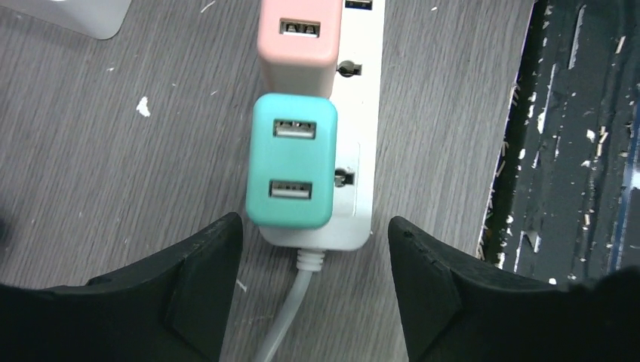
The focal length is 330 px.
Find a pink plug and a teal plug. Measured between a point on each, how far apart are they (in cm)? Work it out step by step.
Pink plug: pixel (296, 41), depth ≈ 9.8 cm
Teal plug: pixel (291, 160), depth ≈ 9.5 cm
Difference across the image ≈ 3.6 cm
Depth difference = 9.8 - 9.5 = 0.3 cm
Total distance = sqrt(difference across the image^2 + depth difference^2) = sqrt(3.6^2 + 0.3^2) = 3.6 cm
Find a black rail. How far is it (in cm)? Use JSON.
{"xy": [573, 136], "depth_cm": 17.8}
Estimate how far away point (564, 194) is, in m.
0.175
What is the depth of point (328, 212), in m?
0.096
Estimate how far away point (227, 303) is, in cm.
11.6
